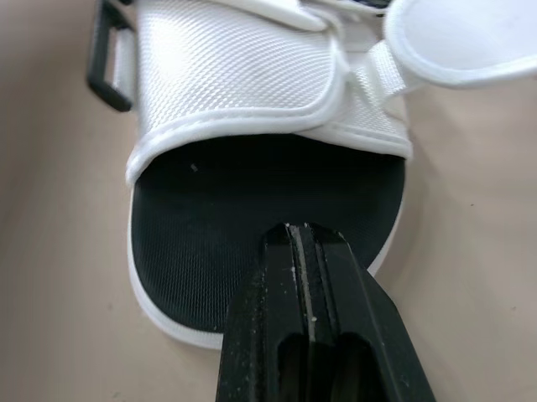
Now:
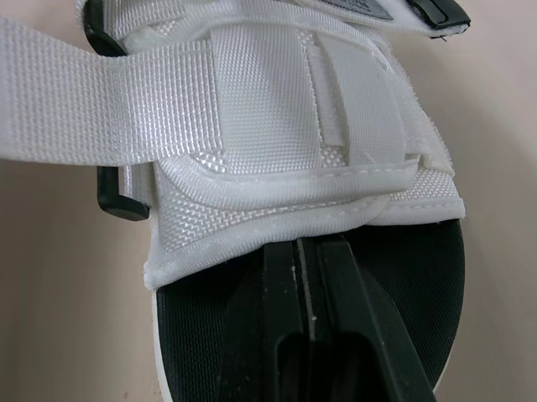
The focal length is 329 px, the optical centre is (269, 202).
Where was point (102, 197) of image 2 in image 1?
moved
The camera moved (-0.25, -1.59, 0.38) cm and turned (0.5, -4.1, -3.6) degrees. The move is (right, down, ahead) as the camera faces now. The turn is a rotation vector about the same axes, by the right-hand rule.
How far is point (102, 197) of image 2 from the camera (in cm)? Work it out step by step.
In image 1: it moved, so can't triangulate
Estimated depth ≈ 6.4 cm
